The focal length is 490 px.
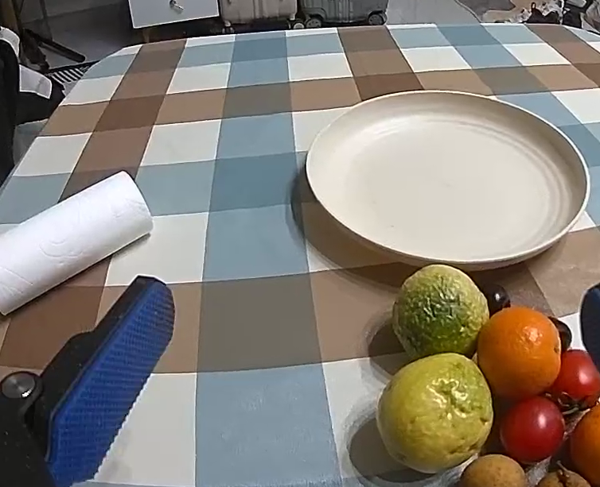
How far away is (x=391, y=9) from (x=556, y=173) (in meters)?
1.887

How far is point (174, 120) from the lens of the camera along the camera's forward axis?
0.439m

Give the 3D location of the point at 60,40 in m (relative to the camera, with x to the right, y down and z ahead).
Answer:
(-1.159, -0.866, 1.944)

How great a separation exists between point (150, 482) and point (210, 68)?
439mm

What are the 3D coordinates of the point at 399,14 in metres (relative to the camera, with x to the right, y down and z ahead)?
(0.410, -0.963, 1.868)

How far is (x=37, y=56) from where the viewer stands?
6.013ft

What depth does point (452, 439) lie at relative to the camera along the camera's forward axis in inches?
6.76

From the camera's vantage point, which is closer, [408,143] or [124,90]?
[408,143]

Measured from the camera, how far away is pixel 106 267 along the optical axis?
308 mm

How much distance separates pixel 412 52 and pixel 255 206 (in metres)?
0.302

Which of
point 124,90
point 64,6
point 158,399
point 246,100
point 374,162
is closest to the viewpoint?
point 158,399

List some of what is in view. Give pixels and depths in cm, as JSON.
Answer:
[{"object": "white paper roll", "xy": [64, 241], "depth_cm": 28.1}, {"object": "empty cream plate", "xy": [447, 186], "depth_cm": 33.3}]

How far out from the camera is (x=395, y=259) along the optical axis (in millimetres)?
271

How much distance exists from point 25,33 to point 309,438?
234.3cm

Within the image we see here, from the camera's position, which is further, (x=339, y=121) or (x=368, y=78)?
(x=368, y=78)

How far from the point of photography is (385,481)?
0.199 meters

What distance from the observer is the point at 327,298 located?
0.278 meters

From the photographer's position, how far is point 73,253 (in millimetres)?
285
